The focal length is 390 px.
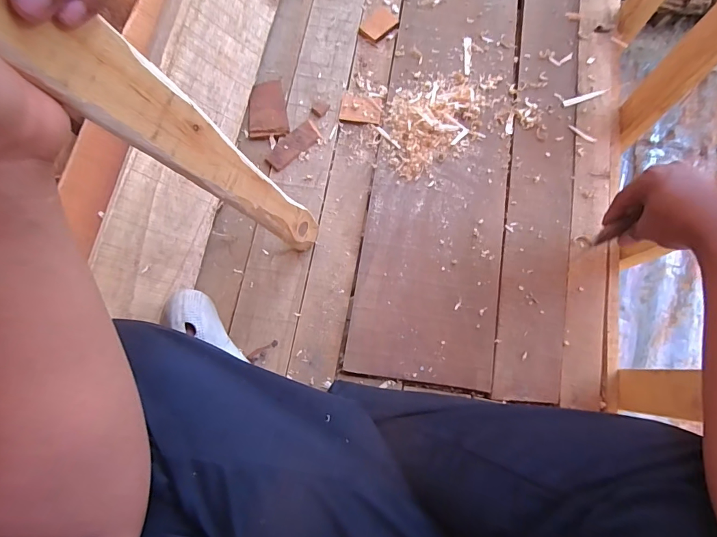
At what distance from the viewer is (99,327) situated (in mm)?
230

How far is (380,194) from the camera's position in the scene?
0.569m

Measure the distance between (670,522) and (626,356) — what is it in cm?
86.5

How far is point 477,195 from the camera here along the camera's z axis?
1.865ft

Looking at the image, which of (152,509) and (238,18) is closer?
(152,509)

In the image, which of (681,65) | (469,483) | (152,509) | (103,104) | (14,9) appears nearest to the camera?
(14,9)

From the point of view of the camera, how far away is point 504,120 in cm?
60.1

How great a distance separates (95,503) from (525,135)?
64.8 centimetres

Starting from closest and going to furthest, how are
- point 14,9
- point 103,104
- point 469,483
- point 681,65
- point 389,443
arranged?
point 14,9
point 103,104
point 469,483
point 389,443
point 681,65

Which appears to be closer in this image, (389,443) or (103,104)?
(103,104)

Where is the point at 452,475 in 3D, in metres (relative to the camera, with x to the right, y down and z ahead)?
(0.087, 0.193, 0.362)

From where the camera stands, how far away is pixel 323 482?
338 mm

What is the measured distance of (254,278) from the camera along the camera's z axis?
53.9 cm

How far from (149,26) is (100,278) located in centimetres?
35.5

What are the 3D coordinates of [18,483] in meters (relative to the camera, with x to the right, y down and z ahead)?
(-0.187, 0.118, 0.214)

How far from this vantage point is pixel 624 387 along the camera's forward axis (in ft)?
1.659

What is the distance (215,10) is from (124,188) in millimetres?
308

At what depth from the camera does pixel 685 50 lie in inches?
19.15

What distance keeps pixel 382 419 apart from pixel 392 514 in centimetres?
8.4

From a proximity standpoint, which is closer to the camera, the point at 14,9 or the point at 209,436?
the point at 14,9

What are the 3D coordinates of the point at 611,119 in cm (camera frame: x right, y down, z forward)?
(39.1, -23.1, 60.1)

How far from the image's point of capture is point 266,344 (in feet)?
1.691

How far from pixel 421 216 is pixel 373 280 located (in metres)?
0.118
